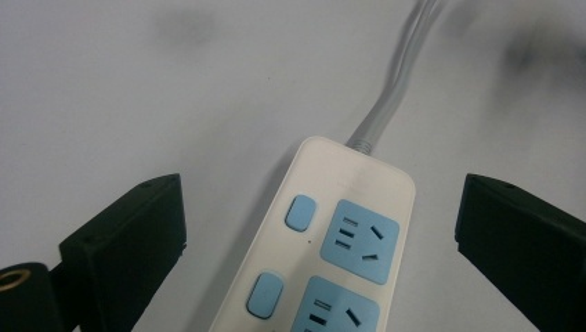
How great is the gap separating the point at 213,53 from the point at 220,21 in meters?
0.039

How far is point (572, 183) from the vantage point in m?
0.224

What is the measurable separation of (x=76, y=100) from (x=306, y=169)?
0.544 feet

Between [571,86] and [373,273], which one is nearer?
[373,273]

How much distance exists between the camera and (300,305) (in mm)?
134

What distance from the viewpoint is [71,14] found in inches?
9.40

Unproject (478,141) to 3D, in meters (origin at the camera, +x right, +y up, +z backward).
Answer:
(0.144, 0.019, -0.232)

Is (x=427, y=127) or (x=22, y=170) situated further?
(x=427, y=127)

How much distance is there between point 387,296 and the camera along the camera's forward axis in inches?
5.52

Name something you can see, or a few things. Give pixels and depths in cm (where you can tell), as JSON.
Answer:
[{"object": "strip", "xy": [339, 255], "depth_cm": 14.7}, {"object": "grey cable", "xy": [391, 97]}]

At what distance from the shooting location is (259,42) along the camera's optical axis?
252 mm

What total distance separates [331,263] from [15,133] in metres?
0.207

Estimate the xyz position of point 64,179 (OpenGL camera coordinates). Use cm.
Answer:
(-13.6, -0.8, -17.7)

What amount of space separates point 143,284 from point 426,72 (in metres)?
0.267

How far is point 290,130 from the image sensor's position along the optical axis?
21.4cm

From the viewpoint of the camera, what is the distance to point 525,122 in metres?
0.248

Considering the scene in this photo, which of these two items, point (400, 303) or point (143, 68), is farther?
point (143, 68)

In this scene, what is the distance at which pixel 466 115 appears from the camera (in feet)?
0.798
